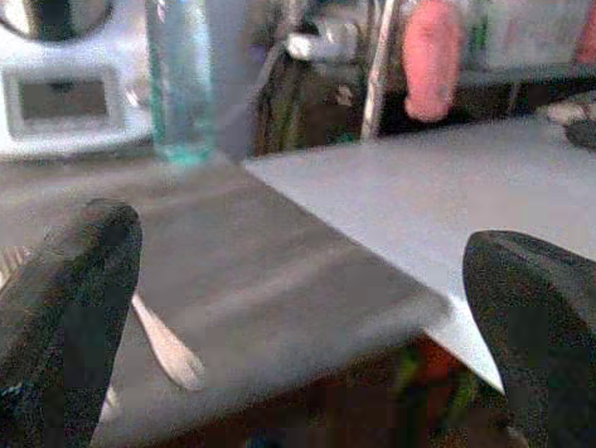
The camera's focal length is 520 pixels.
depth reading for the spot at pixel (x=34, y=184): 0.502 meters
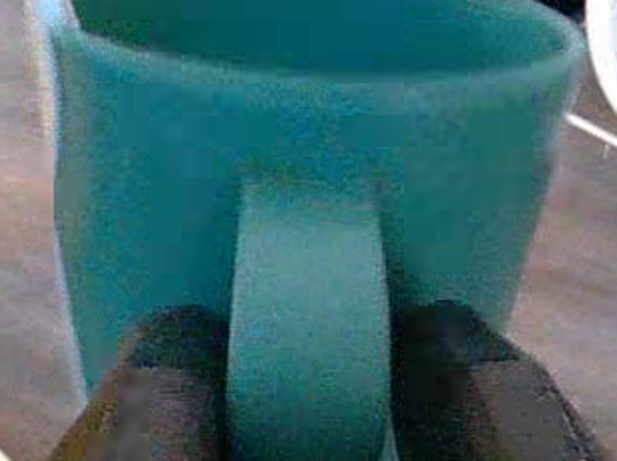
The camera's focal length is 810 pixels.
depth reading for the spot at pixel (x=550, y=432): 0.067 meters
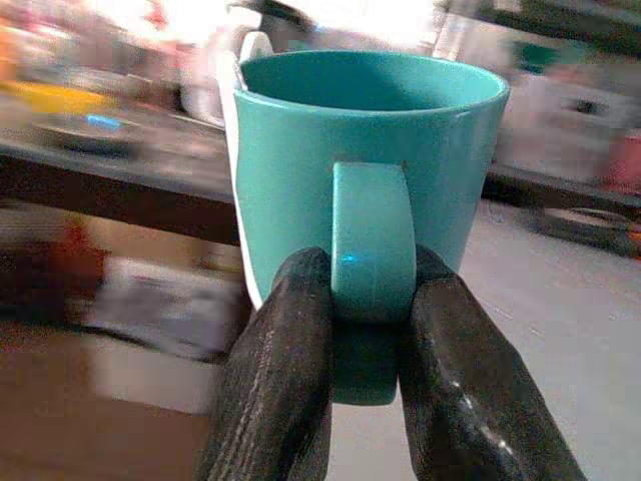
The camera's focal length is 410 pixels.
depth reading for the spot at pixel (x=245, y=75): 0.143 meters
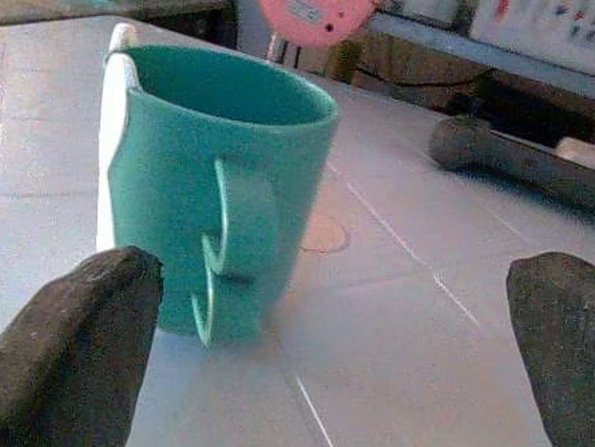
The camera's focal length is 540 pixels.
depth reading for the spot at pixel (x=265, y=395): 0.194 meters
